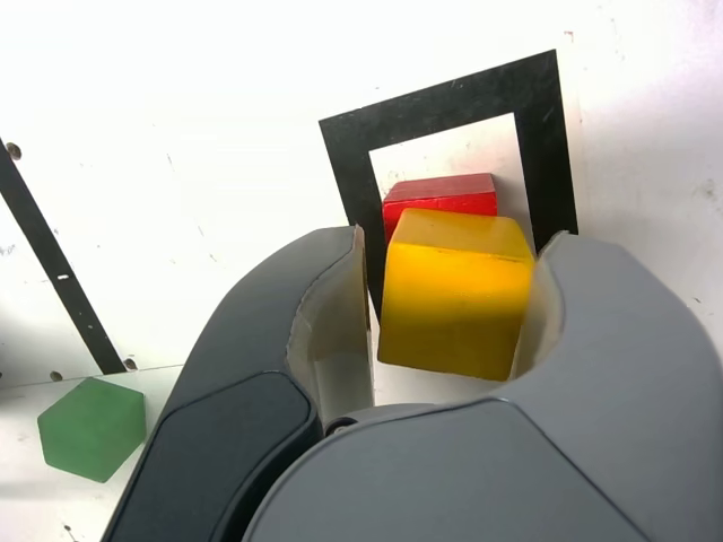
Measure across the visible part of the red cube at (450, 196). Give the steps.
Physical span: about 4.2 cm
Edge pixels: (382, 214), (494, 186)
Span in pixels = sqrt((494 - 382)^2 + (214 - 186)^2) = 115 px
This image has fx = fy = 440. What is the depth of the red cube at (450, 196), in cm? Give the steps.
Depth = focal length * physical span / span in pixels = 440 * 4.2 / 115 = 16.1 cm
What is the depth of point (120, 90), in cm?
20.8
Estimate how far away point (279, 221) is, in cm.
21.6
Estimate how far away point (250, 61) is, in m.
0.190
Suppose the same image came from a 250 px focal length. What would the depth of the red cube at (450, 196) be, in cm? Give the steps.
Depth = focal length * physical span / span in pixels = 250 * 4.2 / 115 = 9.1 cm
